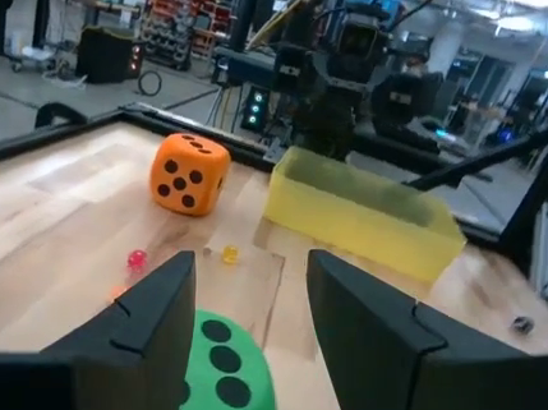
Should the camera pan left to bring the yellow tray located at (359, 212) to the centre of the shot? No
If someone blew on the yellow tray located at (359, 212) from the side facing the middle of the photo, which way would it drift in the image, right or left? Right
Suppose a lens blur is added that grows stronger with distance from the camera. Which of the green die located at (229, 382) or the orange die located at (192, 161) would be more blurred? The orange die
